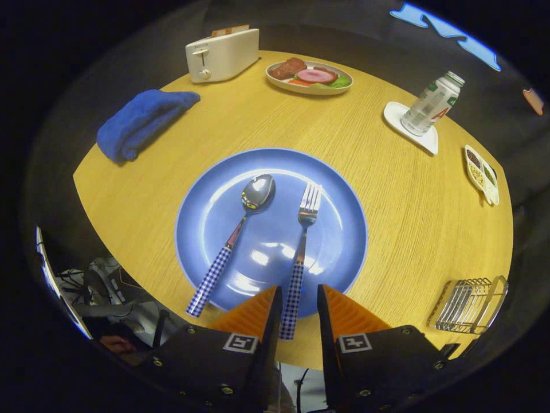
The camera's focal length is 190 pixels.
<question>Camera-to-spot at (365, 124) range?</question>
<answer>about 0.284 m</answer>
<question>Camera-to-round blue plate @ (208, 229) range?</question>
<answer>about 0.198 m</answer>
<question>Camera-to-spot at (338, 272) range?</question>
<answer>about 0.176 m</answer>
